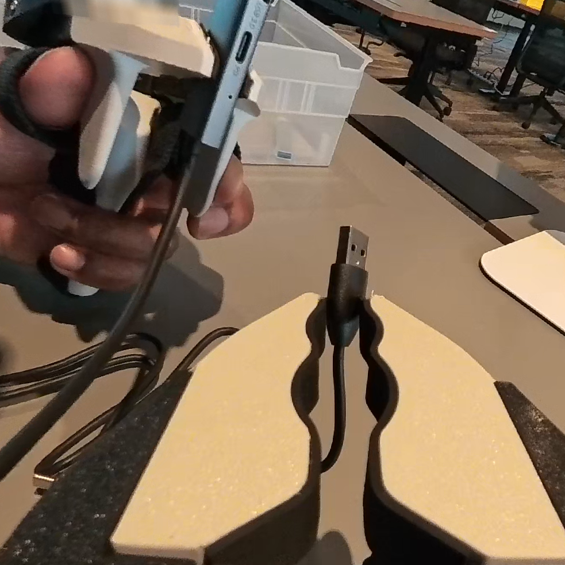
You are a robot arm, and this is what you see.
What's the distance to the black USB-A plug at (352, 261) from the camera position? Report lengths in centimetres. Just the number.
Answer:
14.4
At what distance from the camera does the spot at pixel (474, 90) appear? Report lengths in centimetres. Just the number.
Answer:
458.4
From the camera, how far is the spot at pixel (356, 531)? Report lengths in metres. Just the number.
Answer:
0.183
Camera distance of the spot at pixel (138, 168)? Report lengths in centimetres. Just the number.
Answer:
20.7
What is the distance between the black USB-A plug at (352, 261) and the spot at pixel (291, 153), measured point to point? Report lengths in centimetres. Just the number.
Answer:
32.6
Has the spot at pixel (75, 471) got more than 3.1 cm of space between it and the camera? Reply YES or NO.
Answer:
YES
